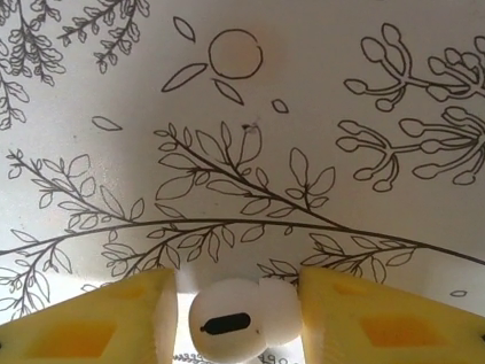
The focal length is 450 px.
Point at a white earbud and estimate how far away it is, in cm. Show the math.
Location: (241, 317)
Edge pixels: (192, 303), (283, 343)
Apparent size = √((283 − 192)² + (343 − 303)²) = 99 px
Actual size ≈ 2.0 cm
Distance from the camera = focal length × actual size / apparent size = 450 × 2.0 / 99 = 9.1 cm
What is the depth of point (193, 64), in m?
0.08
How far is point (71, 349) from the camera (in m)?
0.07
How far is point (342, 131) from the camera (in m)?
0.08
